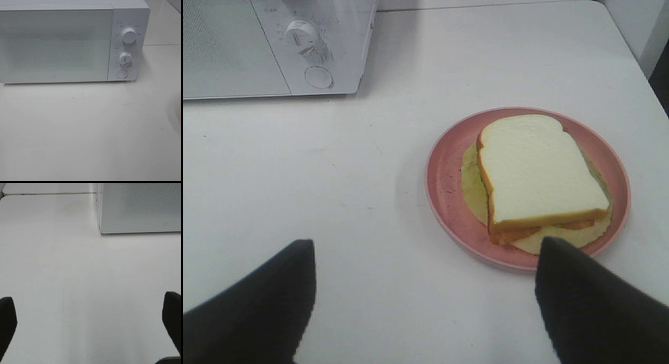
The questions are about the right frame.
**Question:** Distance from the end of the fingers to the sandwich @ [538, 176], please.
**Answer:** 26.8 centimetres

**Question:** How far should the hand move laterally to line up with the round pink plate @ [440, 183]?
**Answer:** right by 2.2 centimetres

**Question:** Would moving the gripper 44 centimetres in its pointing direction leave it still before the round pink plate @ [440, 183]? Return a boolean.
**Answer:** false

